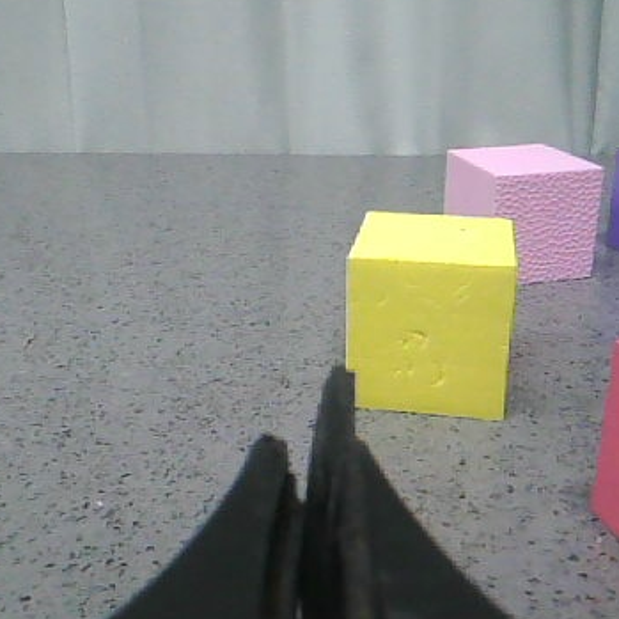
**Question:** If each half of the frame held a separate inventory, which half's inventory, left or right, would be missing the yellow cube at pixel (433, 279)?
**Answer:** Left.

**Question:** Pushing the yellow cube at pixel (433, 279) from its right side in the image, would it travel toward the edge or the middle of the photo?
**Answer:** The middle.

